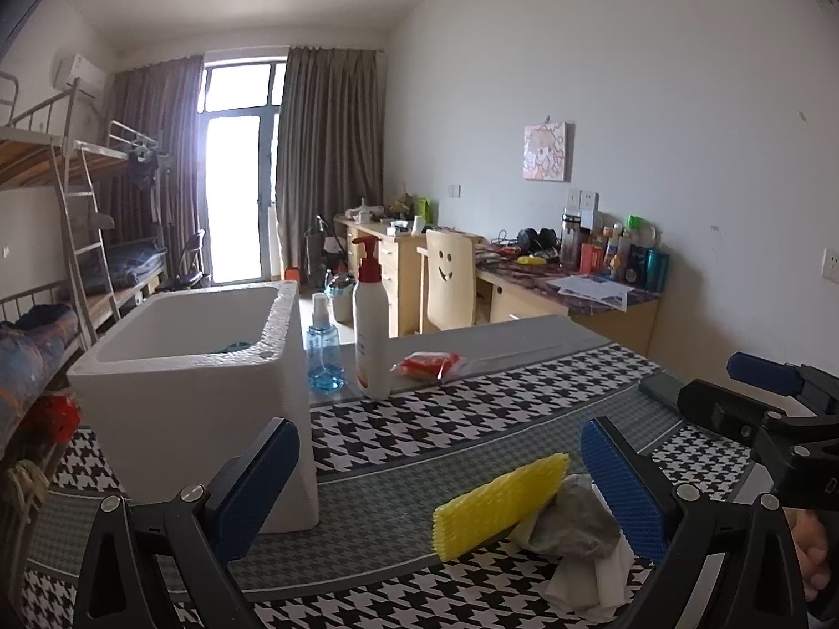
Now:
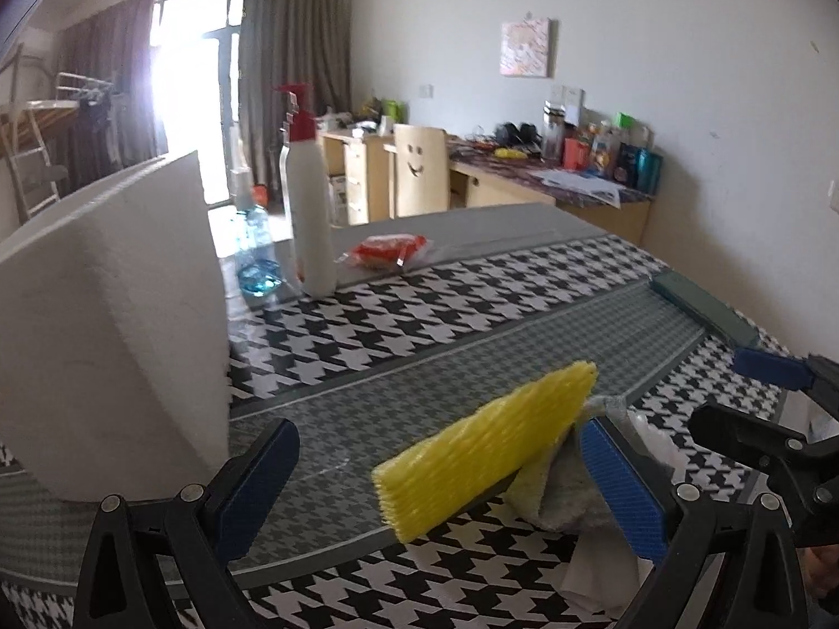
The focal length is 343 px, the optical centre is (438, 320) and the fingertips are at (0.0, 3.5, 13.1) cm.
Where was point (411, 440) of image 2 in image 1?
[450, 499]
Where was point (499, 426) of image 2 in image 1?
[506, 488]
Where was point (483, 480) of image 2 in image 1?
[496, 524]
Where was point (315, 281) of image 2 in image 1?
[375, 389]
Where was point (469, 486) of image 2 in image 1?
[487, 526]
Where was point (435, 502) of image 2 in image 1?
[466, 534]
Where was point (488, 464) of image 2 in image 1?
[499, 513]
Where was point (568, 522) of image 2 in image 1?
[548, 548]
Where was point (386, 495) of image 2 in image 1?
[440, 523]
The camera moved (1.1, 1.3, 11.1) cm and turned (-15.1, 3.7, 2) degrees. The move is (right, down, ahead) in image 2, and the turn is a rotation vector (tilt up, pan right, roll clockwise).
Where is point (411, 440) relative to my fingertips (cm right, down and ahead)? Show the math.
Same point in image 1: (450, 499)
Lens distortion: too large to triangulate
Depth by eye ≈ 19.5 cm
Right of the camera ≈ -1.6 cm
Down from the camera ≈ 7.1 cm
Offset = (right, down, depth) − fingertips = (-1.6, 7.1, 19.5) − (0.0, 3.5, 13.1) = (-1.6, 3.6, 6.4) cm
Between the fingers? no
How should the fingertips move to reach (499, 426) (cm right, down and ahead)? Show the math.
Same point in image 1: (506, 488)
Lens distortion: too large to triangulate
Depth by eye ≈ 13.2 cm
Right of the camera ≈ 2.5 cm
Down from the camera ≈ 4.3 cm
Offset = (right, down, depth) − fingertips = (2.5, 4.3, 13.2) − (0.0, 3.5, 13.1) = (2.5, 0.8, 0.1) cm
Between the fingers? maybe
